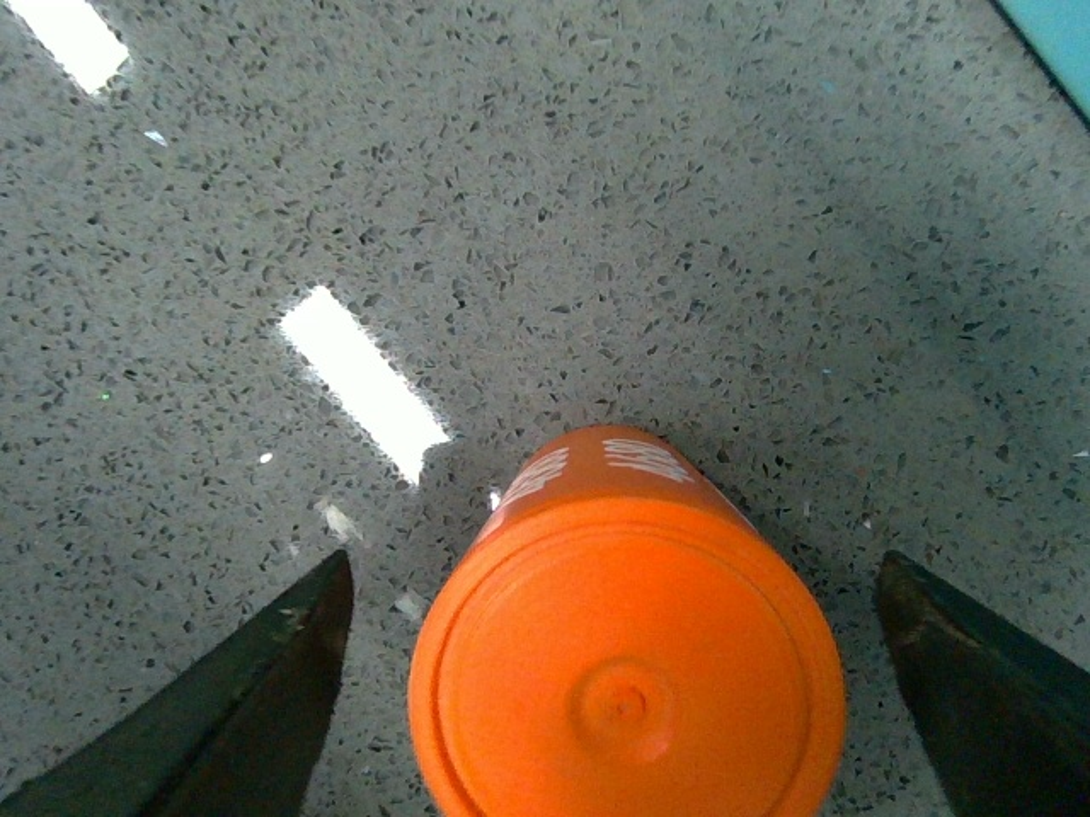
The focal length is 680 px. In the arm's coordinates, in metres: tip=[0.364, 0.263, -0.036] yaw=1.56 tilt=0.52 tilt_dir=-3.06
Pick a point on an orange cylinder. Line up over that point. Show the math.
Orange cylinder: pixel (625, 656)
Spot straight below the gripper: (599, 568)
Error right in the image ≈ 0.002 m
Error up in the image ≈ -0.001 m
Image right, in the arm's axes = (cos(yaw), sin(yaw)) = (cos(1.56), sin(1.56)) = (0.011, 1.000)
Image up, in the arm's axes = (-sin(yaw), cos(yaw)) = (-1.000, 0.011)
Move = error right * image right + error up * image up = 0.002 * (0.011, 1.000) + (-0.001) * (-1.000, 0.011) = (0.001, 0.002) m
Target = tip + move = (0.364, 0.263) + (0.001, 0.002) = (0.365, 0.265) m
Length of the move = sqrt(0.001^2 + 0.002^2) = 0.002 m
Lined up to begin with (within 0.02 m)? 0.002 < 0.02, so yes
